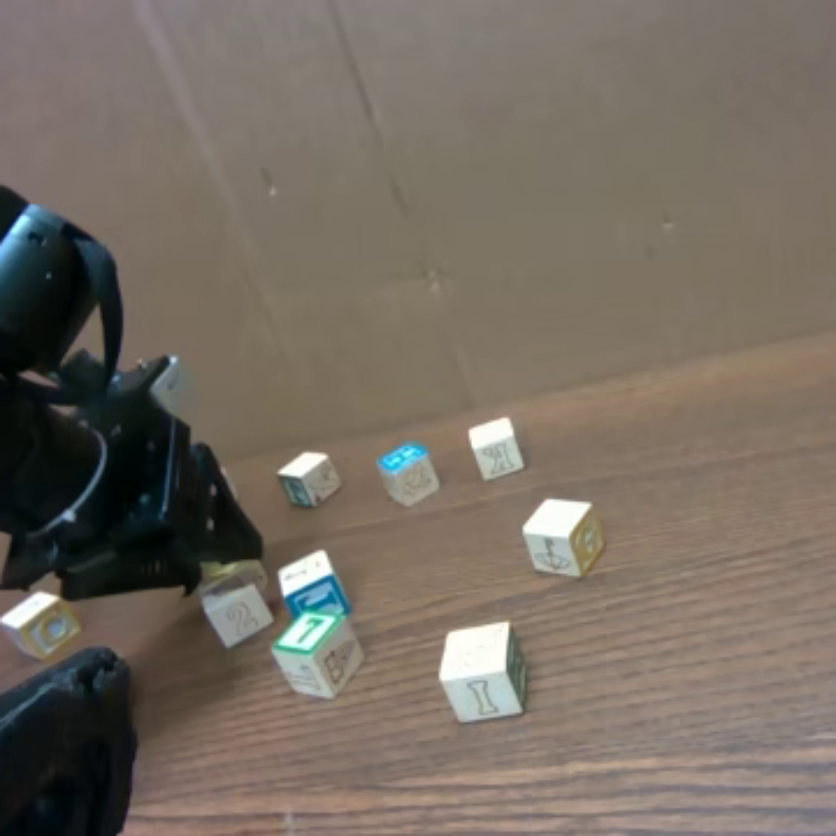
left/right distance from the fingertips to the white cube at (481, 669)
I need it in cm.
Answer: left 2.0 cm
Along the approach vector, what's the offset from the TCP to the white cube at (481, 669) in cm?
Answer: 17.8 cm
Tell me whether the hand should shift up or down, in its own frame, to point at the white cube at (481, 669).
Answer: down
